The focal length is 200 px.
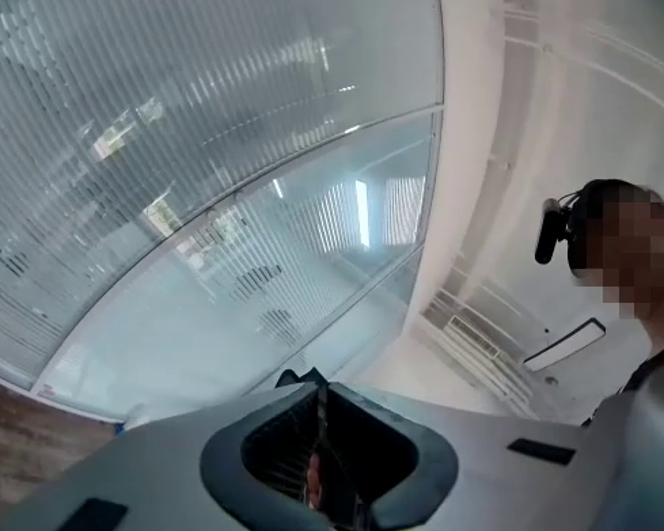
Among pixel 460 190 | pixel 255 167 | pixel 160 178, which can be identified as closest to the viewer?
pixel 160 178

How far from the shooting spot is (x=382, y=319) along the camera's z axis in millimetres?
2070

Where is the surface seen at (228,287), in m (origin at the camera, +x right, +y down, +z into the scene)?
(-0.372, 0.074, 0.686)

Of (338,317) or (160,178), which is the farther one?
(338,317)

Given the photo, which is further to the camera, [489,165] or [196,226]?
[489,165]

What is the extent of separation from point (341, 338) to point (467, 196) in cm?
182.8

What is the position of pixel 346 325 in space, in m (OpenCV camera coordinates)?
(0.118, 0.462, 1.541)

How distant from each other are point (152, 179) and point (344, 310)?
123.4 cm

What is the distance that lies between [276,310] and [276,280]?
0.591 ft

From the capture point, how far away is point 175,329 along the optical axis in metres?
0.609

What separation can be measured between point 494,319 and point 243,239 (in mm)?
3472

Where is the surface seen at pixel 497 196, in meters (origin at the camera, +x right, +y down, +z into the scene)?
(1.753, -0.765, 1.827)

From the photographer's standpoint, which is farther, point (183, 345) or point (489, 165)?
point (489, 165)

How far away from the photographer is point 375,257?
1.260m

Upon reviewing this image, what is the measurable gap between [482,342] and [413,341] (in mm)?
1197

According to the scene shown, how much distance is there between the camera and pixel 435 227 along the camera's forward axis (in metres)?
1.647

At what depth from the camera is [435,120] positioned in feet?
3.037

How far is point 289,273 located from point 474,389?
12.758 feet

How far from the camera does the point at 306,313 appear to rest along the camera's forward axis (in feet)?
3.598

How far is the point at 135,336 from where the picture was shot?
0.503 m

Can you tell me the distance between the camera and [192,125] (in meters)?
0.390

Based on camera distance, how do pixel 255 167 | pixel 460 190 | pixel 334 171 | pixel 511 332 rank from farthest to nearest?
pixel 511 332 → pixel 460 190 → pixel 334 171 → pixel 255 167

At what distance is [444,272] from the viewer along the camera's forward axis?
2844mm
